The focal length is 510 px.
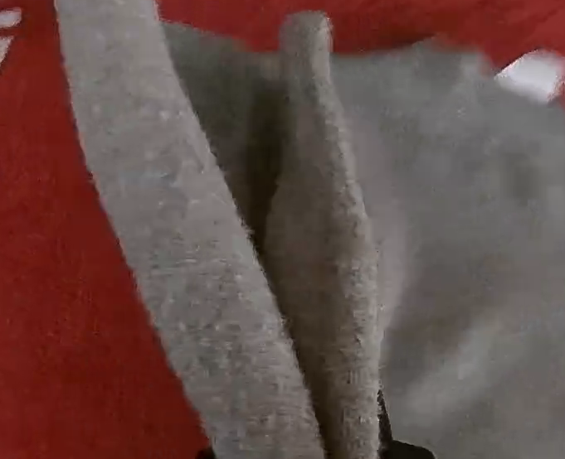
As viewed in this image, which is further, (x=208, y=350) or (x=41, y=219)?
(x=41, y=219)

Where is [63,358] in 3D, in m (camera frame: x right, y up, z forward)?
(-0.074, -0.042, 0.155)

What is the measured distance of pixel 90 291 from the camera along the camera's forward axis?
163 mm

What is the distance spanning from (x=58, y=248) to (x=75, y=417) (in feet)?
0.190

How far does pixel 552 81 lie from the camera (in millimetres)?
228

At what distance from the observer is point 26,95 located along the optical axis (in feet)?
0.601

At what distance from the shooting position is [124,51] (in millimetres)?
72

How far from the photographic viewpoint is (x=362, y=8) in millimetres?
191

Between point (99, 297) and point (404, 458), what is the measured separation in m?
0.116

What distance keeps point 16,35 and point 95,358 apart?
0.144m

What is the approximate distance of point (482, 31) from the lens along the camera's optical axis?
198mm

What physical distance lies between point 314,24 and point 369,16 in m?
0.060

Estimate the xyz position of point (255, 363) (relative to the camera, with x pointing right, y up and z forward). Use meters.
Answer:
(-0.004, -0.019, 0.071)

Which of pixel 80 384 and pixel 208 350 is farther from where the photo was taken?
pixel 80 384

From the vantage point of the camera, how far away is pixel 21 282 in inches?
6.31

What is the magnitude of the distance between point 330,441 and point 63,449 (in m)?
0.108

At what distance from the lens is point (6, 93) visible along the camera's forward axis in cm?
18.2

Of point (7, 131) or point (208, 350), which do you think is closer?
point (208, 350)

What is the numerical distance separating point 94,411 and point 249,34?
0.528ft

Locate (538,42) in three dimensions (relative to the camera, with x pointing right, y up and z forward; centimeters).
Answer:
(11.3, 8.7, 19.8)

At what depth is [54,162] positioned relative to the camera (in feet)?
0.577
